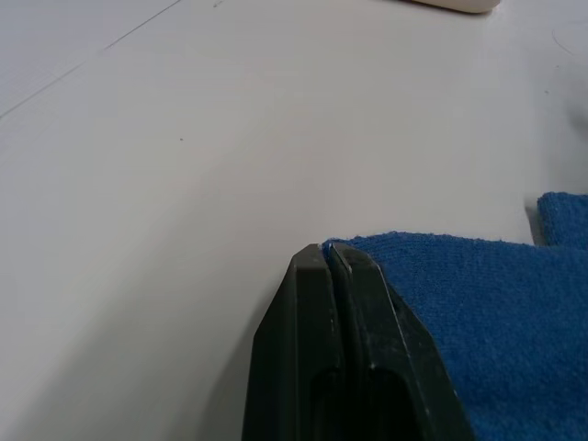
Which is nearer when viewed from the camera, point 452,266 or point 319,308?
point 319,308

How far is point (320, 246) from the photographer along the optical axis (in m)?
0.088

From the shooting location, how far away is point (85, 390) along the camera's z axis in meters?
0.093

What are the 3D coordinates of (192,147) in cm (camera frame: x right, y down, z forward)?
(-4.3, -2.9, 15.5)

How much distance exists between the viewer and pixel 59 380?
0.094m

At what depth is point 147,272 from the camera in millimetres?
115

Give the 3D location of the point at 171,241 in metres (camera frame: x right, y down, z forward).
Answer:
(-0.041, 0.009, 0.123)

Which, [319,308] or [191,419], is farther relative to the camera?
[191,419]

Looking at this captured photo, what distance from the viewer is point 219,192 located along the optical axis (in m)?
0.139

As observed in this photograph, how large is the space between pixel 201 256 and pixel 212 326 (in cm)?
2.5

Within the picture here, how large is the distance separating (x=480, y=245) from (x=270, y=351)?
0.252ft

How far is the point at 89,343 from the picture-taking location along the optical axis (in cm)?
10.0

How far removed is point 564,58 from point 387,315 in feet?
0.867

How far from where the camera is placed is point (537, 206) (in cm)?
14.0

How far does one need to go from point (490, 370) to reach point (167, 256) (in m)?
0.096

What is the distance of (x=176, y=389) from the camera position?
93 millimetres

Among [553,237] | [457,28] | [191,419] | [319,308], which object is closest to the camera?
[319,308]

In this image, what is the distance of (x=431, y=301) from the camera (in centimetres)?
9.5

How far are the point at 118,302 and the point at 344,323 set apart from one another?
7.5 cm

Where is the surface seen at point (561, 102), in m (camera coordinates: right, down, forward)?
(0.148, -0.062, 0.200)

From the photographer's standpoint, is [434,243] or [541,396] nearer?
[541,396]

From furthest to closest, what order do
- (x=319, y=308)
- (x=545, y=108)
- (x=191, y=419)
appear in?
(x=545, y=108)
(x=191, y=419)
(x=319, y=308)
